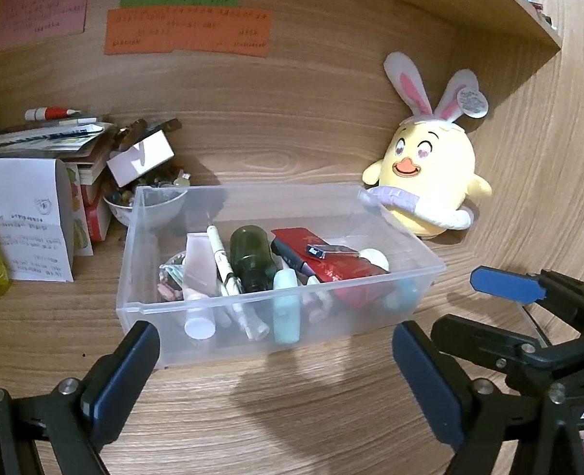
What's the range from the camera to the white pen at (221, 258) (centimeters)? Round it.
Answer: roughly 26 centimeters
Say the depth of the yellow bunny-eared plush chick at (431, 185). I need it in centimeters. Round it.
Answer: roughly 36 centimeters
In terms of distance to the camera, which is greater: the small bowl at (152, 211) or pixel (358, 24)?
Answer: pixel (358, 24)
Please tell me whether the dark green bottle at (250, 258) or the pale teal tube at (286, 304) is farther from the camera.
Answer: the dark green bottle
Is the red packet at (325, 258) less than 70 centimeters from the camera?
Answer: yes
